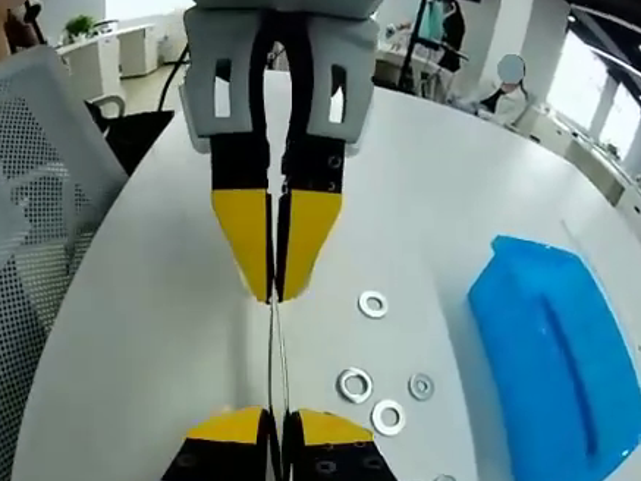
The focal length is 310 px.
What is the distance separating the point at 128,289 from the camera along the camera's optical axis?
0.531ft

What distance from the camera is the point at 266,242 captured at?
11.6 centimetres

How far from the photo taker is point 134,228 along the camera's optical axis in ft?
0.66

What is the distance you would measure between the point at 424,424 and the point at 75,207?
29.8 cm

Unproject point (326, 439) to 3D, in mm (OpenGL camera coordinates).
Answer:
(3, -61, -82)

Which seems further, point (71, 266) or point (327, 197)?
point (71, 266)

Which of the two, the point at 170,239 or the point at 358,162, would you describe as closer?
the point at 170,239

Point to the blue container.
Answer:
(559, 360)

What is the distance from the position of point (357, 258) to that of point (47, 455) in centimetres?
22.7

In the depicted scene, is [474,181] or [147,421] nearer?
[147,421]

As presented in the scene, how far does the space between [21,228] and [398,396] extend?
0.929ft

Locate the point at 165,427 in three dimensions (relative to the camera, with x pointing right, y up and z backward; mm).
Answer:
(-70, -85, -111)

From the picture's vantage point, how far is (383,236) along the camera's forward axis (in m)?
0.24

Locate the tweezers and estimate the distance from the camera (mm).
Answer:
(276,354), 154 mm

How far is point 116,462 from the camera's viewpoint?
90 millimetres

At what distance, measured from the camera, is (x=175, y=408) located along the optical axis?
0.12 meters

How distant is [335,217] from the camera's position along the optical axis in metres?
0.12

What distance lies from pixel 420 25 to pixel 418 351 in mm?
1949

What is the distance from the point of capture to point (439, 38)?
155.4cm
